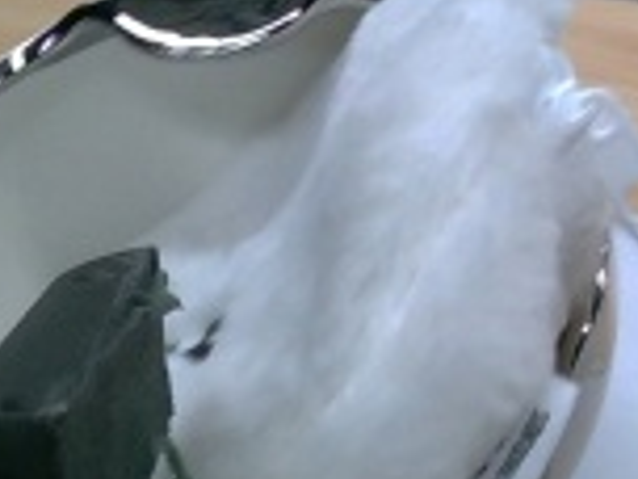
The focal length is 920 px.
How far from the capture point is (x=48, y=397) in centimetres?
6.8

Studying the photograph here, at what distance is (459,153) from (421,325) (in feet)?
0.08

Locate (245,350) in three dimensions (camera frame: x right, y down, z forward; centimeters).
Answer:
(-0.7, 1.1, 9.3)

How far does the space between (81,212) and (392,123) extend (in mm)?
118

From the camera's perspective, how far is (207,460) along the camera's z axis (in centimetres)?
8.8

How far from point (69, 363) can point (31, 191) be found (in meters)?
0.14

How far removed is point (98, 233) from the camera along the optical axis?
0.714ft

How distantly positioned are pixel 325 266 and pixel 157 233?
4.42 inches

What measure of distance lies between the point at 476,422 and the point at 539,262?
0.071 feet

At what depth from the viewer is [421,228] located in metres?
0.10

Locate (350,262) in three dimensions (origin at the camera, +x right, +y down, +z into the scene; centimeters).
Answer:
(0.4, 0.3, 10.5)

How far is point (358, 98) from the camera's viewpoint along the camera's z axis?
0.408 ft

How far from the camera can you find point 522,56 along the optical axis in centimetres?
12.5

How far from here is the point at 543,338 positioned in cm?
10.4

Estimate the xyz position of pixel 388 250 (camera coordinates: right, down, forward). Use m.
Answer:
(0.008, 0.001, 0.103)

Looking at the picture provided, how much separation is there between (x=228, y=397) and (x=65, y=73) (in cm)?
11.9

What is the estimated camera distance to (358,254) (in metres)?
0.10

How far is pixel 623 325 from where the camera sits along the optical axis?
0.769ft
